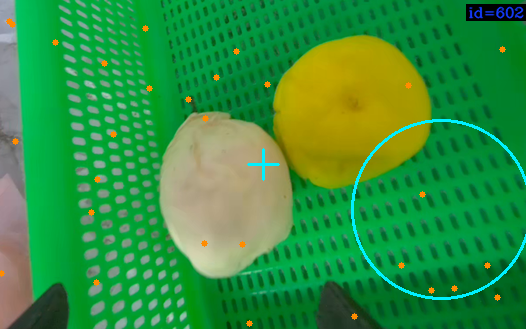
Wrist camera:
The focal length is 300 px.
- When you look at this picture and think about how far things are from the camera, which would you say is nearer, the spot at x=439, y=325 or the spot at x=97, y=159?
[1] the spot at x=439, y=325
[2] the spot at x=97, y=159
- 2
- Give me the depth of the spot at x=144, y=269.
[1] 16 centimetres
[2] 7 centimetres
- 1
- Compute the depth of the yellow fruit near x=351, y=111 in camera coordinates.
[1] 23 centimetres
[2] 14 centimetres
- 2
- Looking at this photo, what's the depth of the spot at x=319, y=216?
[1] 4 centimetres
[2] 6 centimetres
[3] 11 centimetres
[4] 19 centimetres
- 4
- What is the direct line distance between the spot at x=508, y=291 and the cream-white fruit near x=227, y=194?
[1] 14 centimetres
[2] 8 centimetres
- 1
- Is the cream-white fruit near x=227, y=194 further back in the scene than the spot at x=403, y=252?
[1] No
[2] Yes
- 1
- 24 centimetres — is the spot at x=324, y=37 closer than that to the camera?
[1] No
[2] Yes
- 2
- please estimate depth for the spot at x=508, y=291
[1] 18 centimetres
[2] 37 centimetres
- 1
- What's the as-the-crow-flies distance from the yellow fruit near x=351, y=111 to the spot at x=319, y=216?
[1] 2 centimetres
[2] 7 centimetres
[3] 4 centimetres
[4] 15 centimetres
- 2
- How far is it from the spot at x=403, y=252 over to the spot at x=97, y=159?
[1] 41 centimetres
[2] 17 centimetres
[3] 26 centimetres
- 2
